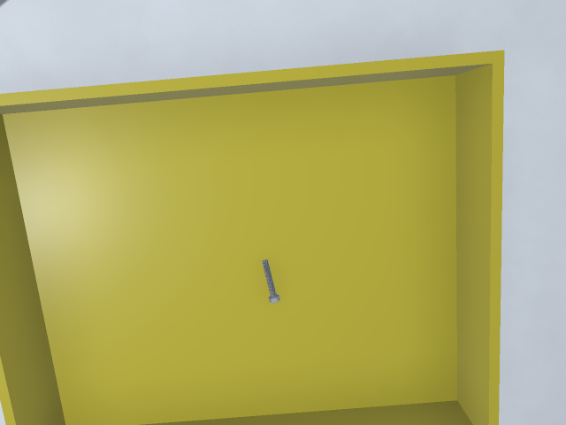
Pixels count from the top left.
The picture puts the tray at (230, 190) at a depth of 25.7 cm.
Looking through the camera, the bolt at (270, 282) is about 26.3 cm away.
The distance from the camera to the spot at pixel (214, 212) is 25.9 cm.
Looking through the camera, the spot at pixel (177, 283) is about 26.8 cm away.
